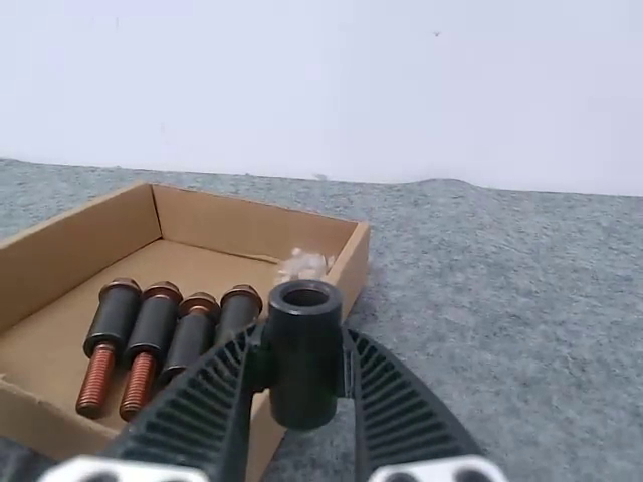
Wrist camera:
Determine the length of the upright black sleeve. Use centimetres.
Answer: 3.7
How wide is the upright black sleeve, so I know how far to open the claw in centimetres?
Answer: 1.8
